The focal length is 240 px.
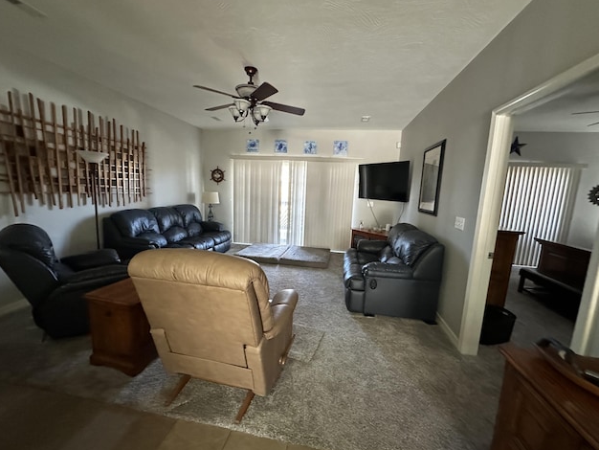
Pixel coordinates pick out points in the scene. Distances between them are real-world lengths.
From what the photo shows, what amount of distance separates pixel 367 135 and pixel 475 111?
127 inches

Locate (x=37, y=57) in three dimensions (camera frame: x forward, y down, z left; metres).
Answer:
(2.81, -1.95, 3.05)

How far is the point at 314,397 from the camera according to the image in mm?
1737

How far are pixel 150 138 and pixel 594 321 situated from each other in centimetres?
585

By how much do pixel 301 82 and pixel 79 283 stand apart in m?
3.26

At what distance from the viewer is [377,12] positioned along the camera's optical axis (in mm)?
1849

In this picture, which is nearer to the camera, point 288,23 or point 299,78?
point 288,23

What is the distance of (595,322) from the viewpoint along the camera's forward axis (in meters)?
1.22

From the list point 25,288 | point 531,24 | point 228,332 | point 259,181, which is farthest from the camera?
point 259,181

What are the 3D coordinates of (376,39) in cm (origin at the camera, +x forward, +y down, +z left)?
(217, -168, -70)

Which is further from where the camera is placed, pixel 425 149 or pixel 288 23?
pixel 425 149

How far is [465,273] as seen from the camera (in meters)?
2.31

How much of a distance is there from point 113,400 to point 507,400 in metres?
2.31

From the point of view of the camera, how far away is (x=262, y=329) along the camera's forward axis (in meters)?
1.43

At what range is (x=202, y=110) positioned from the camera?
178 inches

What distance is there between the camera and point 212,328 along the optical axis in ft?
4.65

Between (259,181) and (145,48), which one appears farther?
(259,181)

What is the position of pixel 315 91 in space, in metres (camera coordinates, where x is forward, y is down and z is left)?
(3.42, -1.90, -0.22)

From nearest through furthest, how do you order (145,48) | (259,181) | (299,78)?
(145,48) < (299,78) < (259,181)

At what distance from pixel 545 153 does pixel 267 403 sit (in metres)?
6.11

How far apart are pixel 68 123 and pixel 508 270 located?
225 inches

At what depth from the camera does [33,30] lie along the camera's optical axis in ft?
7.58

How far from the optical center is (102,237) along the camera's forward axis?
3703mm
